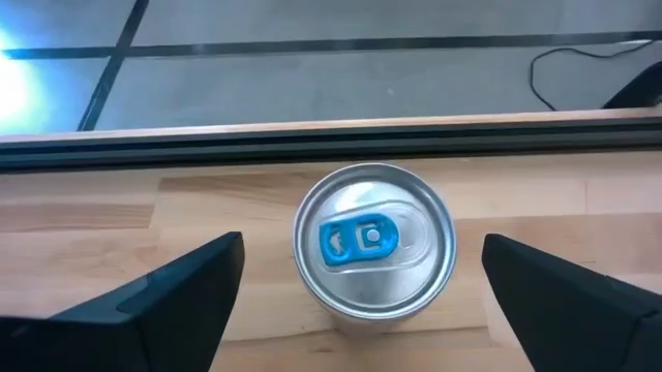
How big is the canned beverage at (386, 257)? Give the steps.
Actual size ≈ 5.4 cm
Edge pixels: (320, 180), (427, 304)
Size in the image = √((427 − 320)² + (304 − 180)²) = 164 px
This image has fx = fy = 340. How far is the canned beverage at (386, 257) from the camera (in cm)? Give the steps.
Depth = focal length × actual size / size in the image = 340 × 5.4 / 164 = 11.2 cm
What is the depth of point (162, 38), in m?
1.645
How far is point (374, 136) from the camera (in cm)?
28.4
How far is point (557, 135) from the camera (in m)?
0.286
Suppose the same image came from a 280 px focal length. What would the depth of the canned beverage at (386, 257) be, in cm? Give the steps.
Depth = focal length × actual size / size in the image = 280 × 5.4 / 164 = 9.2 cm
